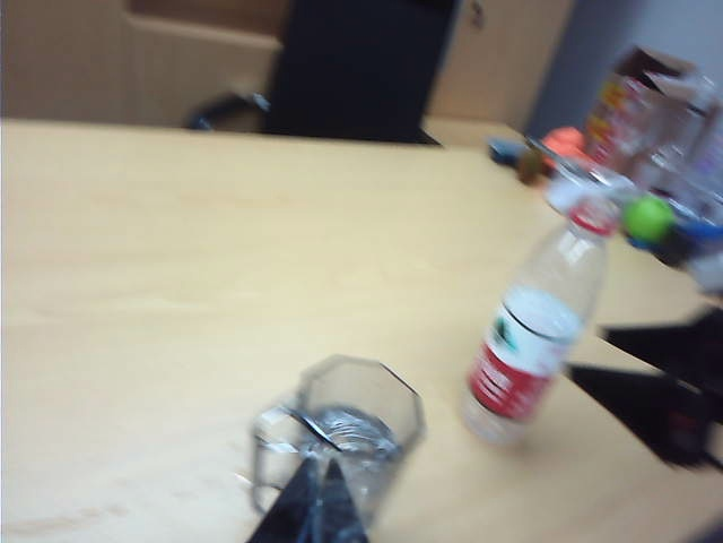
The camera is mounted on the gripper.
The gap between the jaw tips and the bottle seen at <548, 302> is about 34 centimetres.
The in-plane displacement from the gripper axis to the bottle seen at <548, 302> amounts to 15 centimetres to the right and 14 centimetres down.
